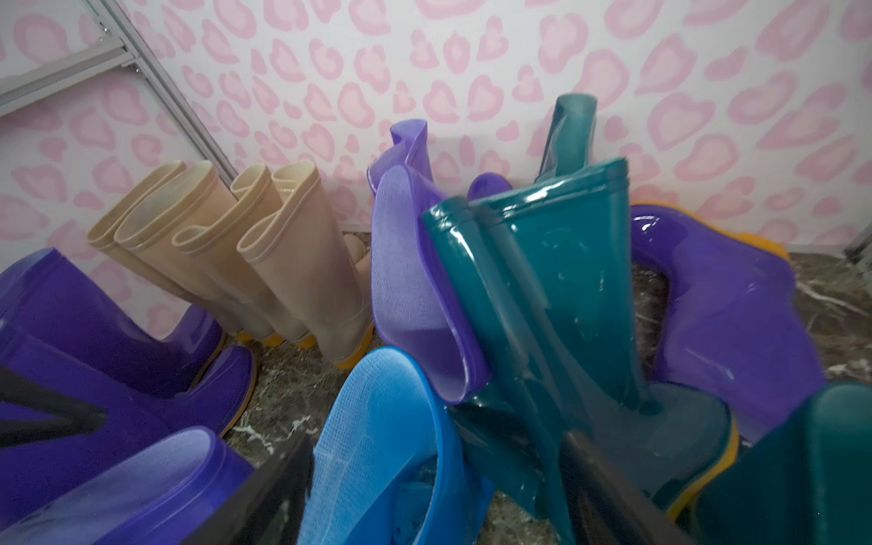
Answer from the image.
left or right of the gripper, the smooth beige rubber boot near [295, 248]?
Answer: left
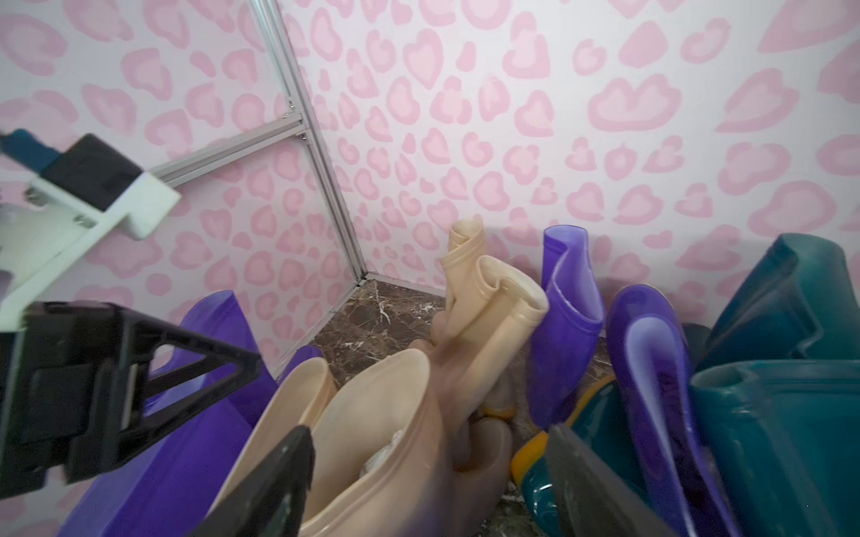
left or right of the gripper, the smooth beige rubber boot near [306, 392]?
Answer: left
